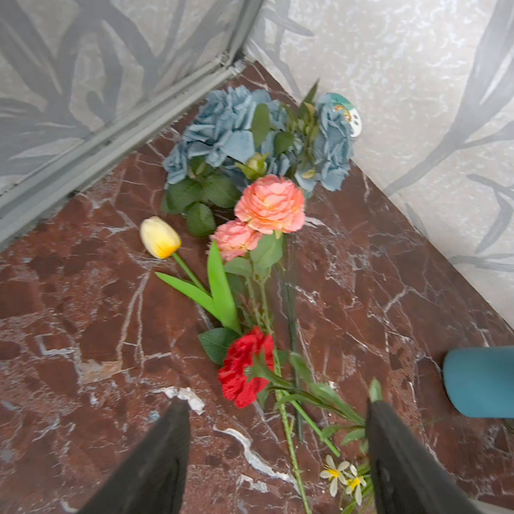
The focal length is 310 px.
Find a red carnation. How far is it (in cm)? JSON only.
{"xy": [240, 389], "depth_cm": 28.8}
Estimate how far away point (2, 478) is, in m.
0.23
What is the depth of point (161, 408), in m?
0.30
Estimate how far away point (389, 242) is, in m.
0.56
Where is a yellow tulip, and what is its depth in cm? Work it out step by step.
Location: (161, 240)
Opposite edges: (142, 222), (173, 253)
Size in the image = √((173 - 142)² + (253 - 222)²) = 44 px
Actual size ≈ 4.5 cm
Distance from the camera = focal length × actual size / size in the image = 310 × 4.5 / 44 = 31.7 cm
